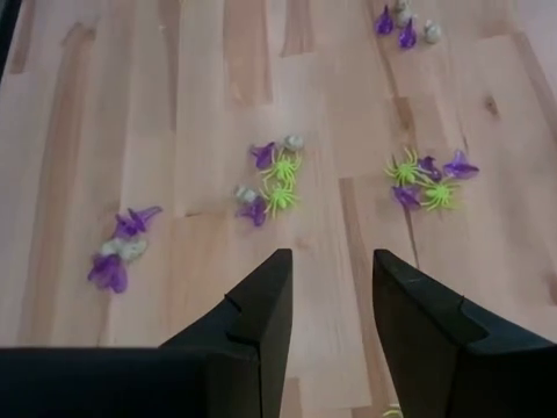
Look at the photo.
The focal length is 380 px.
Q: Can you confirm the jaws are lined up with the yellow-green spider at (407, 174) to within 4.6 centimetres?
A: No
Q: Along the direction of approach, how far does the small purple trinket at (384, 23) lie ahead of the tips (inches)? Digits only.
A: 11.0
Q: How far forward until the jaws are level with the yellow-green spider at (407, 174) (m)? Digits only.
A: 0.172
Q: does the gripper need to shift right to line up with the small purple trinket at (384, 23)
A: Yes
